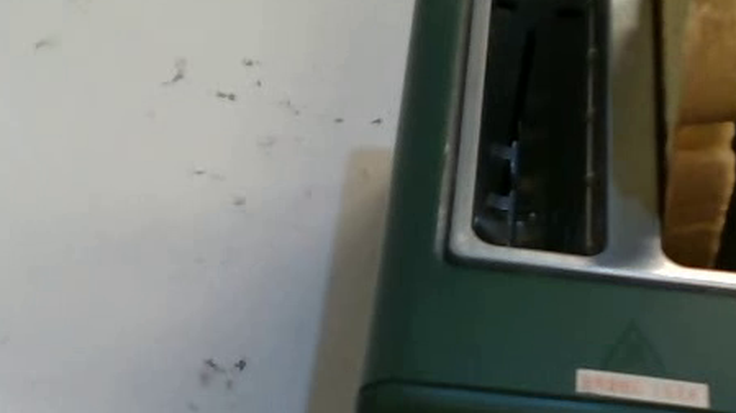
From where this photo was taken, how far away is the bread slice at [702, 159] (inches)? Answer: 9.4
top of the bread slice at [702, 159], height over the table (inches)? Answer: 7.2
